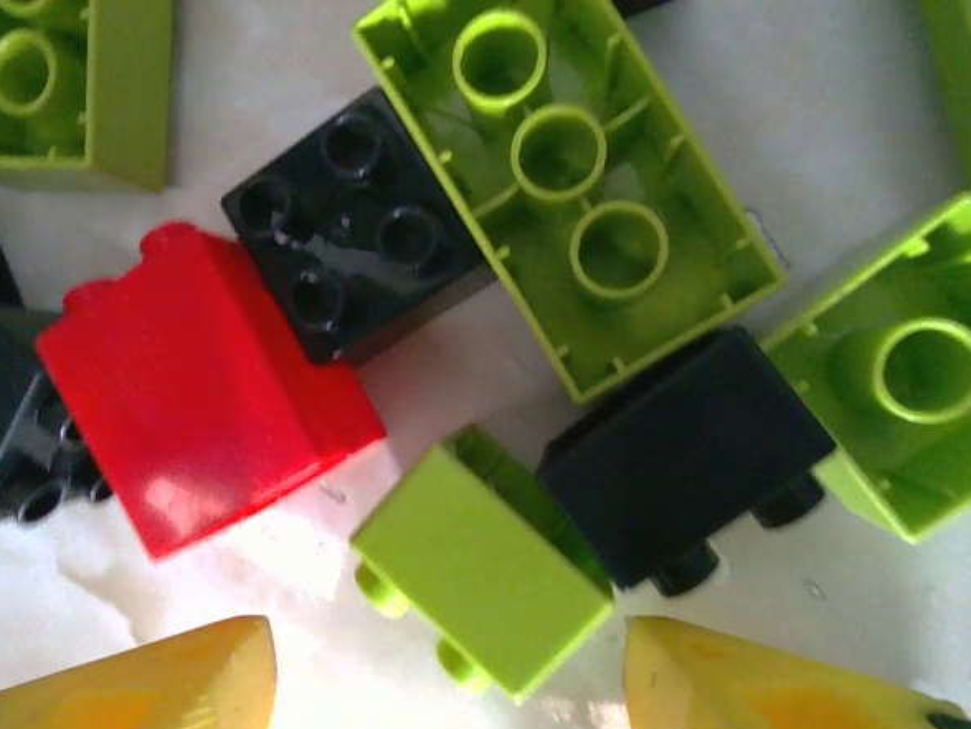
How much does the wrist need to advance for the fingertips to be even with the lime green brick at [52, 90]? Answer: about 4.8 centimeters
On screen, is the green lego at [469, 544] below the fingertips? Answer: no
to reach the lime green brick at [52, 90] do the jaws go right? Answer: no
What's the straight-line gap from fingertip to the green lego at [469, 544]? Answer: about 1.9 centimeters
